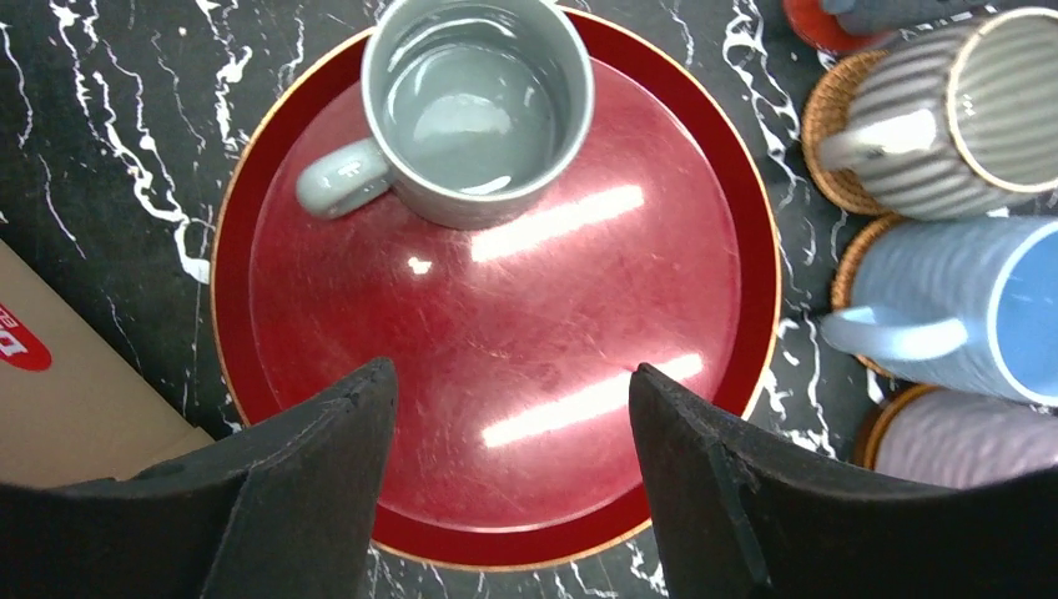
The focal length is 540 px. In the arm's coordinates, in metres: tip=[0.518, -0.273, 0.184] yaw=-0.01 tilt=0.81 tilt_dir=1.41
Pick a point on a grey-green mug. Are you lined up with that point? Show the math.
Grey-green mug: at (475, 75)
Going straight down, the gripper lands at: (471, 315)
Error right in the picture ≈ 0.002 m
Error up in the picture ≈ 0.127 m
Picture right, in the arm's axes = (cos(yaw), sin(yaw)) = (cos(-0.01), sin(-0.01)) = (1.000, -0.010)
Picture up, in the arm's axes = (-sin(yaw), cos(yaw)) = (0.010, 1.000)
Move = error right * picture right + error up * picture up = 0.002 * (1.000, -0.010) + 0.127 * (0.010, 1.000) = (0.003, 0.127) m
Target = tip + move = (0.518, -0.273) + (0.003, 0.127) = (0.521, -0.146) m
Length of the move = sqrt(0.003^2 + 0.127^2) = 0.127 m
Lined up (within 0.02 m)? 0.127 >= 0.02, so no
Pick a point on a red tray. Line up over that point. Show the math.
Red tray: at (515, 312)
Going straight down, the gripper lands at: (471, 315)
Error right in the picture ≈ 0.025 m
Error up in the picture ≈ 0.001 m
Picture right, in the arm's axes = (cos(yaw), sin(yaw)) = (cos(-0.01), sin(-0.01)) = (1.000, -0.010)
Picture up, in the arm's axes = (-sin(yaw), cos(yaw)) = (0.010, 1.000)
Move = error right * picture right + error up * picture up = 0.025 * (1.000, -0.010) + 0.001 * (0.010, 1.000) = (0.025, 0.001) m
Target = tip + move = (0.518, -0.273) + (0.025, 0.001) = (0.543, -0.272) m
Length of the move = sqrt(0.025^2 + 0.001^2) = 0.025 m
Lined up before moving (within 0.02 m)? 0.025 >= 0.02, so no
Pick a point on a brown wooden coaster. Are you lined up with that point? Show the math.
Brown wooden coaster: at (825, 119)
Going straight down, the gripper lands at: (471, 315)
Error right in the picture ≈ 0.210 m
Error up in the picture ≈ 0.115 m
Picture right, in the arm's axes = (cos(yaw), sin(yaw)) = (cos(-0.01), sin(-0.01)) = (1.000, -0.010)
Picture up, in the arm's axes = (-sin(yaw), cos(yaw)) = (0.010, 1.000)
Move = error right * picture right + error up * picture up = 0.210 * (1.000, -0.010) + 0.115 * (0.010, 1.000) = (0.211, 0.113) m
Target = tip + move = (0.518, -0.273) + (0.211, 0.113) = (0.729, -0.160) m
Length of the move = sqrt(0.211^2 + 0.113^2) = 0.239 m
Lined up (within 0.02 m)? 0.239 >= 0.02, so no
